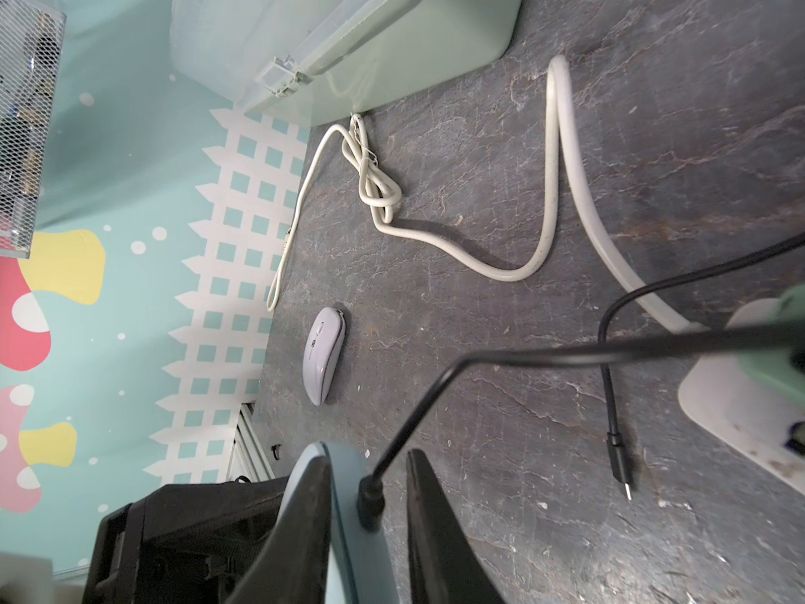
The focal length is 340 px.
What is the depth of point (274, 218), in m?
0.653
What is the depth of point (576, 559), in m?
0.177
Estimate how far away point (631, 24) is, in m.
0.192
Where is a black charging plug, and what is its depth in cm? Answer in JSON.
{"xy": [371, 501], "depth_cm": 9.5}
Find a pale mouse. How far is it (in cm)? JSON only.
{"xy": [323, 356], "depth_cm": 39.2}
